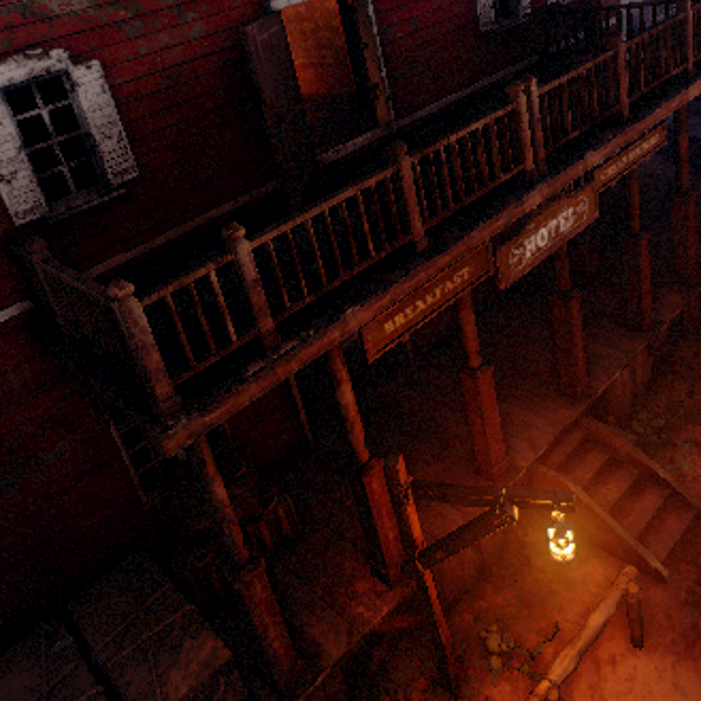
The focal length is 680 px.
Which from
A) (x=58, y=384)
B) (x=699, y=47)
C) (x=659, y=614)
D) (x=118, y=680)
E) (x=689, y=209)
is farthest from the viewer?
(x=689, y=209)

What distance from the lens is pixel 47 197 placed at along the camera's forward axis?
7.30 metres

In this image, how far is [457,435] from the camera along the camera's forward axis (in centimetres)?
1030

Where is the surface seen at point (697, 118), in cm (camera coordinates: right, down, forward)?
(976, -663, 1873)

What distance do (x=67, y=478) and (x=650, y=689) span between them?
6829 mm

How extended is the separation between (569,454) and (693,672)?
3196mm

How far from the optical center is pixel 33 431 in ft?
25.8

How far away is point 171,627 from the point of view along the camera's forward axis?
25.1 ft

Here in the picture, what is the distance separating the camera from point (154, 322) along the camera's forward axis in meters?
6.63

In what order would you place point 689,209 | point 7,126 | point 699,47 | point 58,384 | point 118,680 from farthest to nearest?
1. point 689,209
2. point 699,47
3. point 58,384
4. point 118,680
5. point 7,126

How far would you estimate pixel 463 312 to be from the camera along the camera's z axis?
8172mm

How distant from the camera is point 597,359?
1103 centimetres

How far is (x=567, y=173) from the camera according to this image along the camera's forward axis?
7832mm

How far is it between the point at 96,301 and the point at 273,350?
1478mm

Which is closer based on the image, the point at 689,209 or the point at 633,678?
the point at 633,678

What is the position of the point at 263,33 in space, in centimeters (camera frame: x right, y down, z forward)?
(-102, -370, 738)

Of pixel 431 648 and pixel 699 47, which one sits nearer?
pixel 431 648

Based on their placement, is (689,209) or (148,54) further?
(689,209)

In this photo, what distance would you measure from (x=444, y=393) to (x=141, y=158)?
5977 millimetres

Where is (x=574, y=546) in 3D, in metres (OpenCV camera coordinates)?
(1.97, 1.66, 6.51)

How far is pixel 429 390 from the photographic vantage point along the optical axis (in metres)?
11.3

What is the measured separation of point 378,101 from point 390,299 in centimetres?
484

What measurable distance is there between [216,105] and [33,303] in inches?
126
